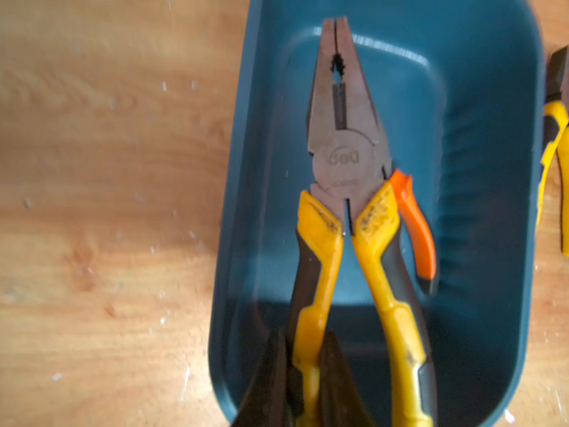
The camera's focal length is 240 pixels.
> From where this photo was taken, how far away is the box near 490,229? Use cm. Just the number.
14.8
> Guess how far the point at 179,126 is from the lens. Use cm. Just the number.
16.5
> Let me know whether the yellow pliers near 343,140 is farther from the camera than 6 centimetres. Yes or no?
yes
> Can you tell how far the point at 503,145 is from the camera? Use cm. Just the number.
14.4
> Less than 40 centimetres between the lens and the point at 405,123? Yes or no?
yes
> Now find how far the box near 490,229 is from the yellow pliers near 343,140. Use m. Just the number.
0.132
